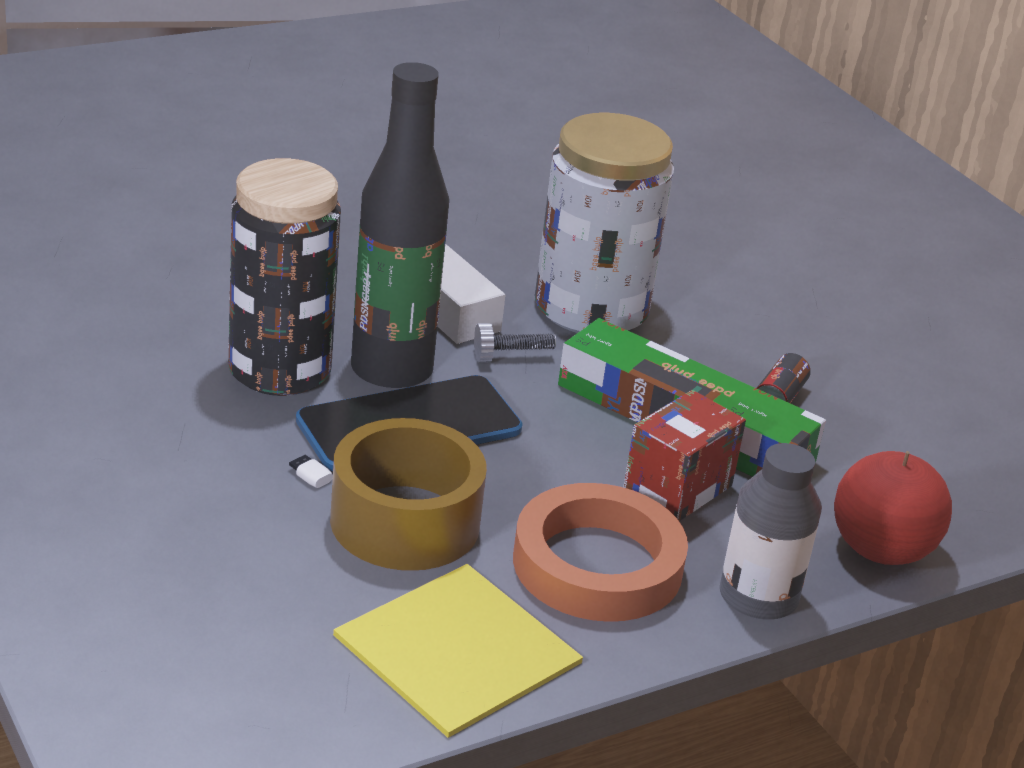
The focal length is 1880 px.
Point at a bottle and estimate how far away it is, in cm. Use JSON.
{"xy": [772, 535], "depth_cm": 113.1}
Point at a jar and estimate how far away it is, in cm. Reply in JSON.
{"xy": [283, 276], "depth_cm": 125.2}
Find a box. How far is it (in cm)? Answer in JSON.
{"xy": [685, 453], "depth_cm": 120.8}
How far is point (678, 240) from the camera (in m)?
1.557
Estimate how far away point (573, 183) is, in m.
1.354
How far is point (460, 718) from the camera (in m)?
1.061
